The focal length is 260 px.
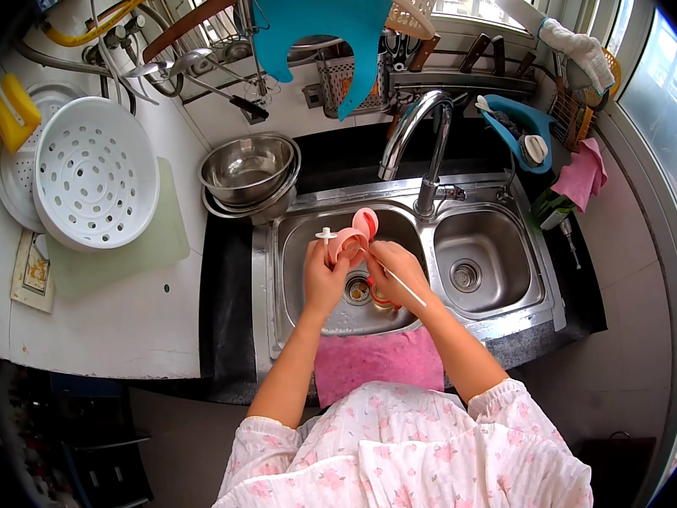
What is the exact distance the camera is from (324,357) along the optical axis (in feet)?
1.741

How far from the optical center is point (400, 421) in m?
0.271

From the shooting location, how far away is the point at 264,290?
60.1 cm

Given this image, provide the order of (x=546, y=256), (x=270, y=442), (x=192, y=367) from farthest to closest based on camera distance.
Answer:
(x=546, y=256) > (x=192, y=367) > (x=270, y=442)

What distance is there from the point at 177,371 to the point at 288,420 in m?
0.274

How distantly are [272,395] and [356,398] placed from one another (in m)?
0.126

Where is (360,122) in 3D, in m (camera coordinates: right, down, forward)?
(0.063, -0.377, 0.674)

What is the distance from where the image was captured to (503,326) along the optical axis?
19.83 inches

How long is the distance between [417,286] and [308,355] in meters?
0.189

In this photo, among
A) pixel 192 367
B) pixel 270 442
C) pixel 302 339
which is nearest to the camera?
pixel 270 442

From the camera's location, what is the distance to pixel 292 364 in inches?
13.51

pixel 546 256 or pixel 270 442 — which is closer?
pixel 270 442

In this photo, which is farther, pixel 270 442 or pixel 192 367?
pixel 192 367

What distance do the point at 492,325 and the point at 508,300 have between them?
0.682 feet

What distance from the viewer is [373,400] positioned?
0.361 meters

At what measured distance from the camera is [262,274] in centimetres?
62.0

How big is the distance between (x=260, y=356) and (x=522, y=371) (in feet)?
3.097

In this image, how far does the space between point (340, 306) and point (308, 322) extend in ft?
1.309

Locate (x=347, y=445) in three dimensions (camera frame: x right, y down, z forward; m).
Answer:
(0.009, 0.224, 0.243)

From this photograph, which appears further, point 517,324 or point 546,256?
point 546,256

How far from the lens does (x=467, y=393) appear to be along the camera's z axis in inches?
12.21

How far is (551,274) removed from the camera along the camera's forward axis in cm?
52.7

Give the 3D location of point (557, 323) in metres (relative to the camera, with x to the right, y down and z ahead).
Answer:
(0.567, 0.182, 0.476)
